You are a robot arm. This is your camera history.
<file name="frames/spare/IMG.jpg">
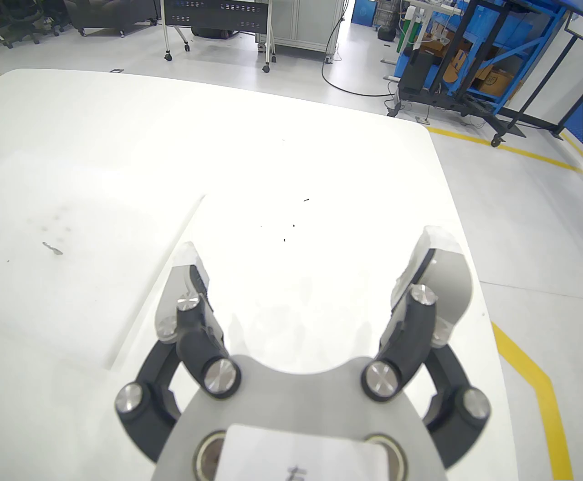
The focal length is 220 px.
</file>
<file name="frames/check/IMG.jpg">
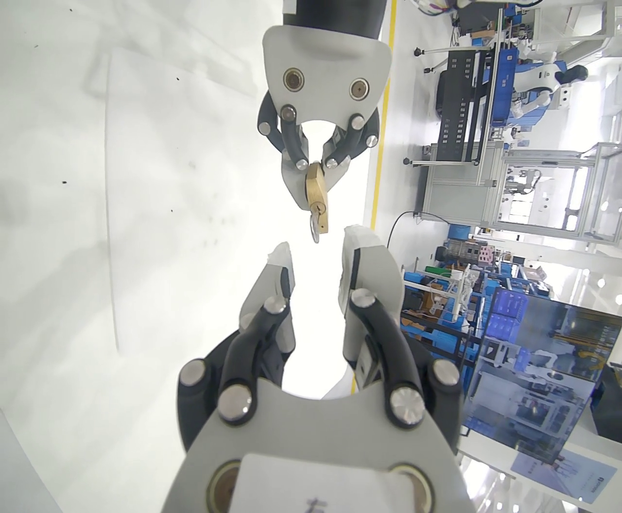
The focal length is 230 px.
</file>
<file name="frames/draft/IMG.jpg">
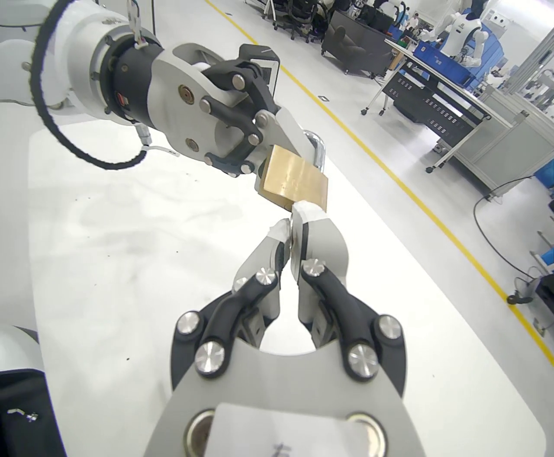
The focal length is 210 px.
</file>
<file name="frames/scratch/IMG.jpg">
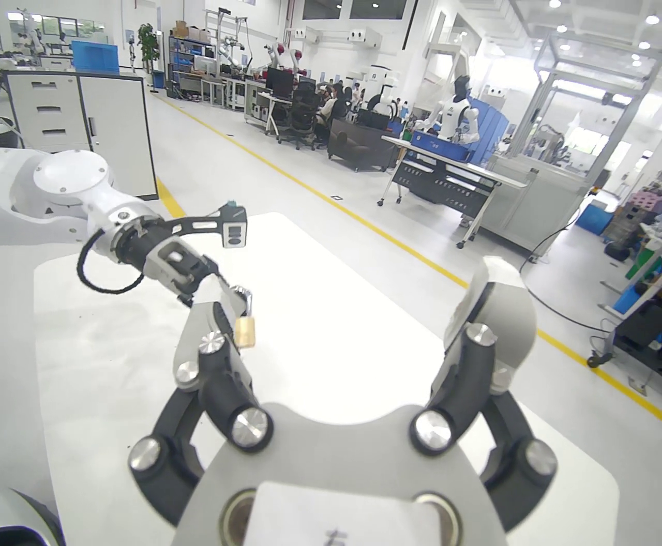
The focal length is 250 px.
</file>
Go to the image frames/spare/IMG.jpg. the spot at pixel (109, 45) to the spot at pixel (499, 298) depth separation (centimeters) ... 171.8
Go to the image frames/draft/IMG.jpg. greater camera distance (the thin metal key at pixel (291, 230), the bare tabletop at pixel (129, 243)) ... bare tabletop
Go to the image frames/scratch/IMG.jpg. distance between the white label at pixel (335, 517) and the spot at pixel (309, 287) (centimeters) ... 53.4
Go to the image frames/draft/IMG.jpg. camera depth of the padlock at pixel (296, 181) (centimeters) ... 13.2
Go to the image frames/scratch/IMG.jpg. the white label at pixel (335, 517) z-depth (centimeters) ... 4.2
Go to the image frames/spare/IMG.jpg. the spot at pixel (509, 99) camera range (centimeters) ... 204.1
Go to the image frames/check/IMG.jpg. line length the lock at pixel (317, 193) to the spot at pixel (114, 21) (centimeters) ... 23.2
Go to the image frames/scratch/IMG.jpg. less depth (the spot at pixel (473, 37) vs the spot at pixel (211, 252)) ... spot at pixel (211, 252)
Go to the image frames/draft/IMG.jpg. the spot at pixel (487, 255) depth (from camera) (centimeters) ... 170.8
